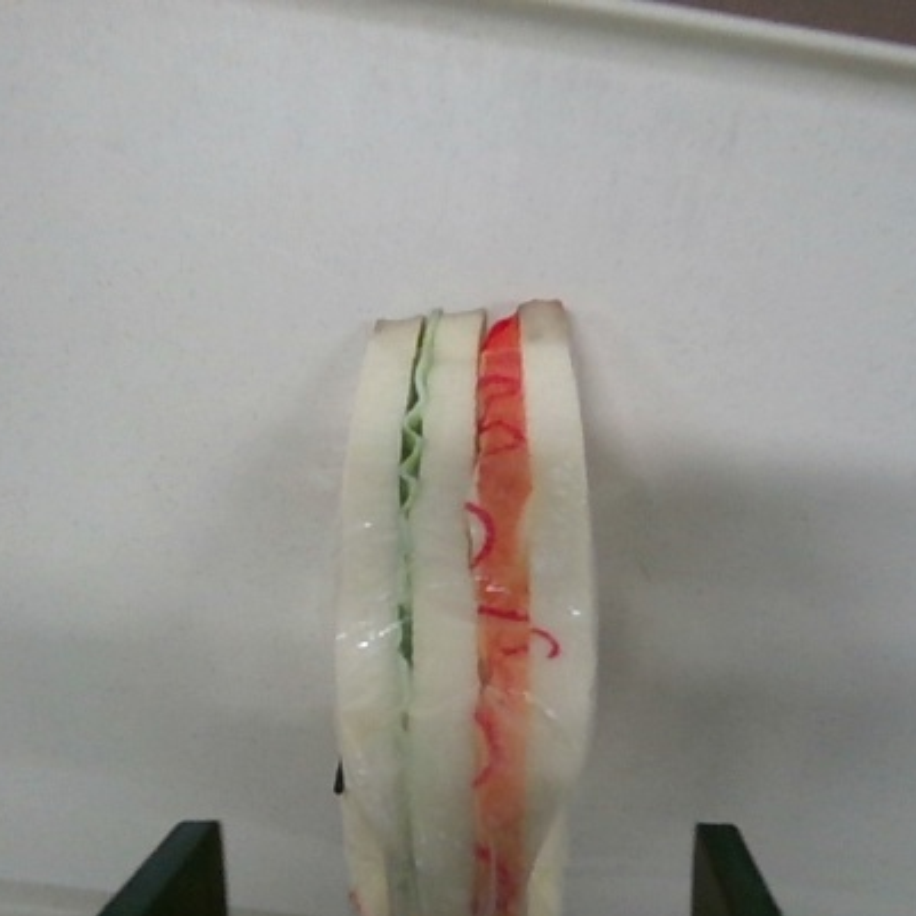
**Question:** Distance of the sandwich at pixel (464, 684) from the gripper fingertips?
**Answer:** 1.3 inches.

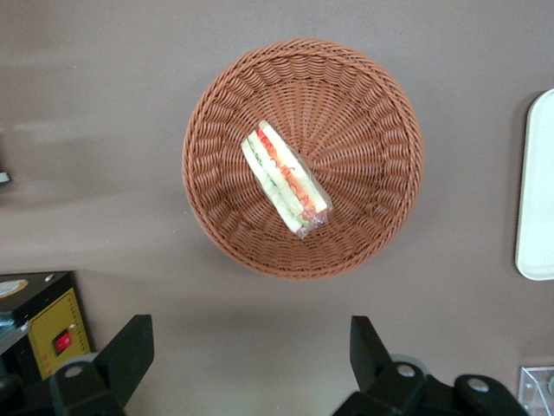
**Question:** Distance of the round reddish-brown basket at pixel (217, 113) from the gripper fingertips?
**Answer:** 12.2 inches.

